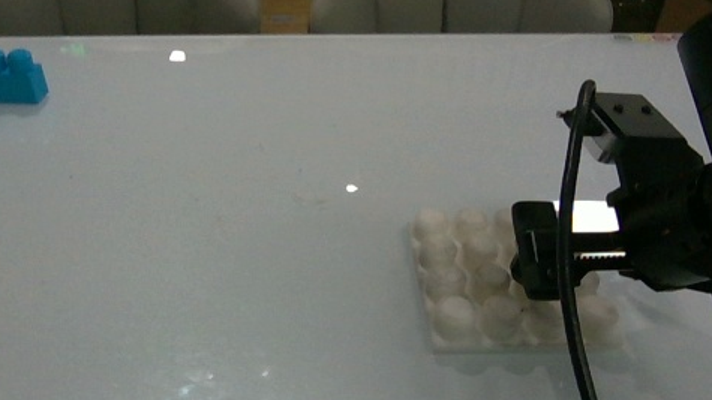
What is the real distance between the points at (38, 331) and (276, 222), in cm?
19.2
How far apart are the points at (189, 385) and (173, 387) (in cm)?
1.1
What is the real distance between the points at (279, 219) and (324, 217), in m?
0.036
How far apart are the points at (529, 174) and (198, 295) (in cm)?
30.7
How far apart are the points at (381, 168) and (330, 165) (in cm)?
6.3
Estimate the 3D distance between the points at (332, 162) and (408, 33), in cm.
44.4
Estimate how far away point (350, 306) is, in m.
0.401
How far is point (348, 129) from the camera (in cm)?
61.7
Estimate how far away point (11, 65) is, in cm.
65.9
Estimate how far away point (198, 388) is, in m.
0.379
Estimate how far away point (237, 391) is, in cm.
36.7
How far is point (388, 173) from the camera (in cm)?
52.9
